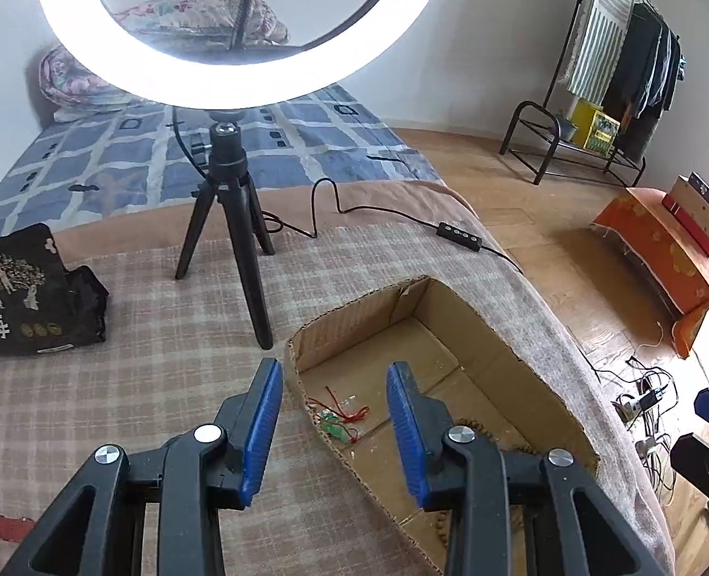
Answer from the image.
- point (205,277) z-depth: 36.1 centimetres
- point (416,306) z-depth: 35.5 centimetres
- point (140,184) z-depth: 47.9 centimetres
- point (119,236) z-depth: 37.2 centimetres
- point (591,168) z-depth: 217.7 centimetres
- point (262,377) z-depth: 11.0 centimetres
